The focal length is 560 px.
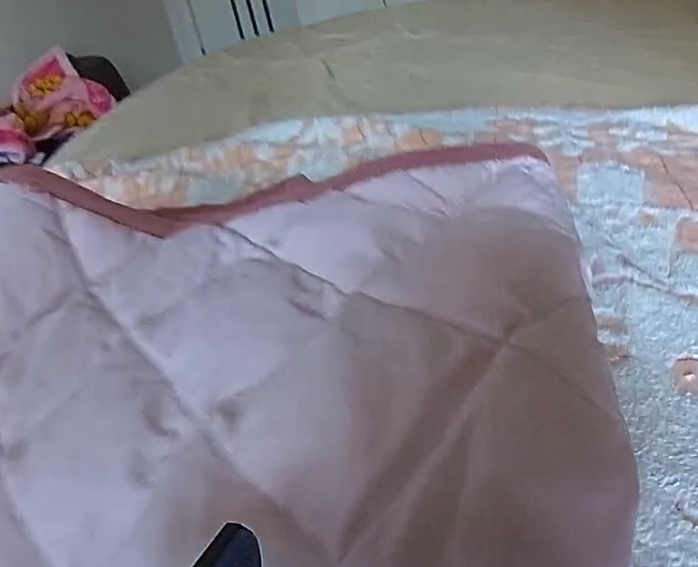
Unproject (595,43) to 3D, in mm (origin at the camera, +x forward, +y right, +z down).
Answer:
(805, 377, -416)

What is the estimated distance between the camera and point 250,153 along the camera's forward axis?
61.7 cm

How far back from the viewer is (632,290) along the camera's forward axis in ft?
0.98

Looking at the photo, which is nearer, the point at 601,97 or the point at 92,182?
the point at 601,97

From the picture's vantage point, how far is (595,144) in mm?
468

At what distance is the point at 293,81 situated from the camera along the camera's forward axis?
932mm

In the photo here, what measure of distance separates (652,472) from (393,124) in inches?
17.62

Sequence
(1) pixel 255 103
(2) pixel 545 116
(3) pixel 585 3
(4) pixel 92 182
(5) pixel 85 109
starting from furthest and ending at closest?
1. (5) pixel 85 109
2. (3) pixel 585 3
3. (1) pixel 255 103
4. (4) pixel 92 182
5. (2) pixel 545 116

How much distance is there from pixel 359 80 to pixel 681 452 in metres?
0.75

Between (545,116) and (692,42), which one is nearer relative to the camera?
(545,116)

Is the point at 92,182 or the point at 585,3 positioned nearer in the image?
the point at 92,182

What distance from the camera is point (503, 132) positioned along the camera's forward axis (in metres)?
0.53

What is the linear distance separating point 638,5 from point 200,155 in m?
1.05

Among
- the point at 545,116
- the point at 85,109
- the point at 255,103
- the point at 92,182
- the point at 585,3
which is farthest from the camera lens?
the point at 85,109

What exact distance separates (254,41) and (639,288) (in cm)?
146.4

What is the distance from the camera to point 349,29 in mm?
1268

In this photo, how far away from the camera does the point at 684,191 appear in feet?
1.23

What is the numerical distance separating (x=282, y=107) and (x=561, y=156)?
47.2 cm

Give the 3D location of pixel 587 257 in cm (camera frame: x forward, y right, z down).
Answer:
(33.4, 15.0, -2.0)

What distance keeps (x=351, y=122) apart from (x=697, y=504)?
0.51 metres

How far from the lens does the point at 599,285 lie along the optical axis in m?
0.31

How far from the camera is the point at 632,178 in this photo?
1.323 feet

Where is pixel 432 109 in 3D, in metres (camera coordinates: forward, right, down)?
(0.638, 0.090, -0.207)
